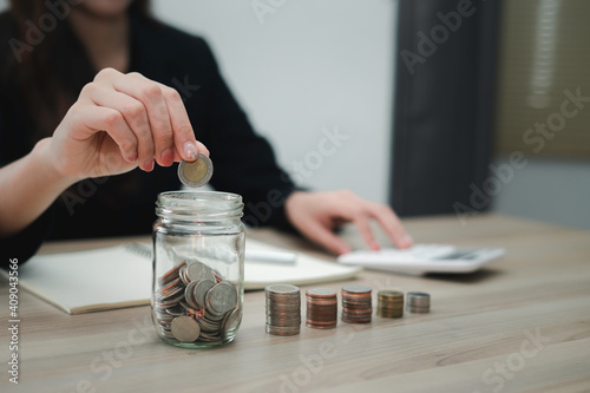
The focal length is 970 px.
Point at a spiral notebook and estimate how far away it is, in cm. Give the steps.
Location: (135, 275)
Edge pixels: (0, 272), (358, 268)
Size in pixels = √((358 − 0)² + (272 − 268)²) = 358 px
Actual size ≈ 31.7 cm
Distance from the camera = focal length × actual size / size in pixels = 970 × 31.7 / 358 = 85.9 cm
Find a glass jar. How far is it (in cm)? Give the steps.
Location: (198, 268)
Edge pixels: (196, 347), (200, 191)
Size in pixels = √((200 − 196)² + (347 − 191)²) = 156 px
Actual size ≈ 11.3 cm
Distance from the camera = focal length × actual size / size in pixels = 970 × 11.3 / 156 = 70.3 cm
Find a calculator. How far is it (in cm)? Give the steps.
Location: (424, 259)
Edge pixels: (338, 260), (504, 253)
Size in pixels = √((504 − 338)² + (260 − 253)²) = 166 px
Actual size ≈ 16.1 cm
Distance from the camera = focal length × actual size / size in pixels = 970 × 16.1 / 166 = 94.1 cm
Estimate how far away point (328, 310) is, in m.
0.751
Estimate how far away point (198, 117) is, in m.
1.392
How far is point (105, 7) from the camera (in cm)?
125.5
